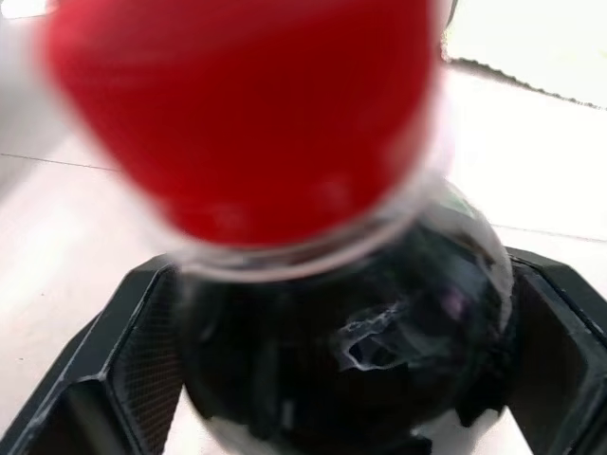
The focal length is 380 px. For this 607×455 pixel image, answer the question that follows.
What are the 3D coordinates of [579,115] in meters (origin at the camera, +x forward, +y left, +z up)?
(0.223, -0.170, 0.067)

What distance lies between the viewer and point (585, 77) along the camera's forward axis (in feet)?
0.726

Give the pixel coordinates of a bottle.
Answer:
[332, 313]

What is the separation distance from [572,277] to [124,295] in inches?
3.24

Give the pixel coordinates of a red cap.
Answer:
[247, 104]

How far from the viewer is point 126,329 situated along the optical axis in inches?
2.45

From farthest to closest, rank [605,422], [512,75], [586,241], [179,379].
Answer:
1. [512,75]
2. [586,241]
3. [179,379]
4. [605,422]

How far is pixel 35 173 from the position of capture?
22.6 cm

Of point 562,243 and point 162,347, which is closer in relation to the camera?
point 162,347

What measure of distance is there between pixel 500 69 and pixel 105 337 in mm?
268

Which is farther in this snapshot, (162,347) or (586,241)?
(586,241)

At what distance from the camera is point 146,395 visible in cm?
6.5

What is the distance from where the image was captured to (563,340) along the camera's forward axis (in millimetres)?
60

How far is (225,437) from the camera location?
70 millimetres

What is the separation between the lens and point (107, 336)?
6.2 centimetres

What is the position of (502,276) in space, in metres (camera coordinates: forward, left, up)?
(0.072, -0.040, -0.010)

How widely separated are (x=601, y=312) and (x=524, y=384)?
0.019m

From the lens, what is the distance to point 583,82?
220 mm
